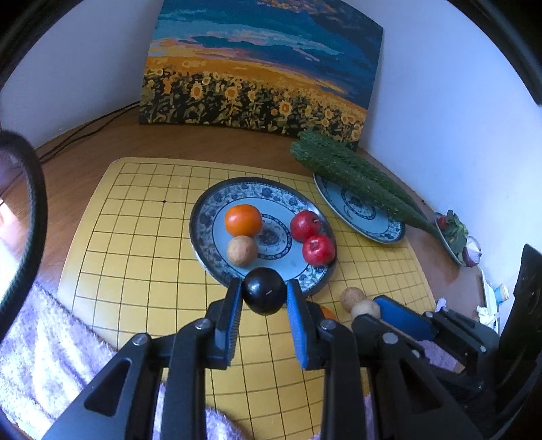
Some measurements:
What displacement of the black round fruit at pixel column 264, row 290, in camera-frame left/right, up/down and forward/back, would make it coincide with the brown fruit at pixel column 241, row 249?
Left by 1.8 centimetres; up by 1.8 centimetres; forward by 5.2 centimetres
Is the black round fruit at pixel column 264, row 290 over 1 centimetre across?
Yes
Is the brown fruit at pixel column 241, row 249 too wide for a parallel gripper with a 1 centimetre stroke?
Yes
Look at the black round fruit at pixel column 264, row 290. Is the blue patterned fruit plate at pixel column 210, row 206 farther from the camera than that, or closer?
Farther
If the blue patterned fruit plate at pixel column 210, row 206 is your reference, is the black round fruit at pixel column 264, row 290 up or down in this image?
Down
